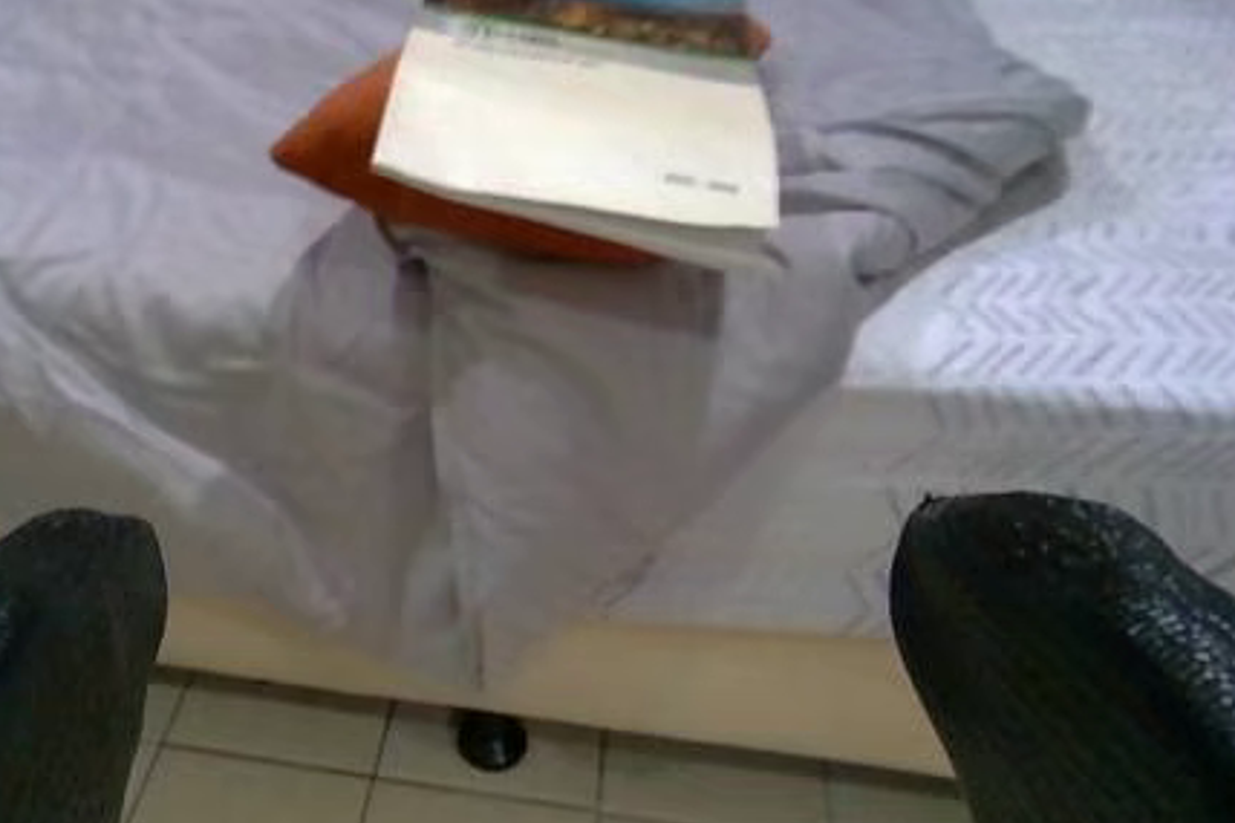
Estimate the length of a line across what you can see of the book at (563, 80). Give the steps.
Physical size ≈ 19.9 cm
Edge pixels: (408, 39), (773, 137)
Size in pixels = sqrt((773 - 408)^2 + (137 - 39)^2) = 378 px
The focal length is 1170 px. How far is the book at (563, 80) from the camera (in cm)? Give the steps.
Depth = focal length * physical size / size in pixels = 1170 * 19.9 / 378 = 61.6 cm
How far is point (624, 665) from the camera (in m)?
0.82
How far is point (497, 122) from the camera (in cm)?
57.6
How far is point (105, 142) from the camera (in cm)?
84.9
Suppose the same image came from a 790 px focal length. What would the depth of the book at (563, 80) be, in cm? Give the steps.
Depth = focal length * physical size / size in pixels = 790 * 19.9 / 378 = 41.6 cm
